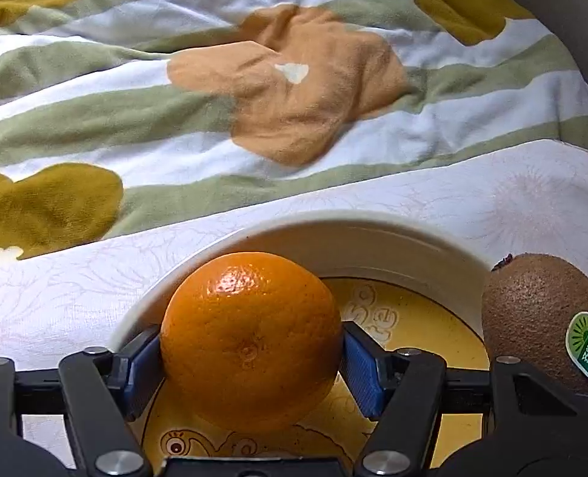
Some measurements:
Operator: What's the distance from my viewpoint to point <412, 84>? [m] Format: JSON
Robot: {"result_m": 0.526}
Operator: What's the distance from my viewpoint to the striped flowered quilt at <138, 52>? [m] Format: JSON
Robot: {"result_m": 0.519}
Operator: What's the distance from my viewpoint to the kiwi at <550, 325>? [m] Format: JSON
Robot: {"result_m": 0.121}
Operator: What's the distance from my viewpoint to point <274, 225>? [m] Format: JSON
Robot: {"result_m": 0.177}
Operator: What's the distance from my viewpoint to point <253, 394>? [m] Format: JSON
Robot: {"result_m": 0.127}
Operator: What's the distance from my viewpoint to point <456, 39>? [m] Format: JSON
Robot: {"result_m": 0.580}
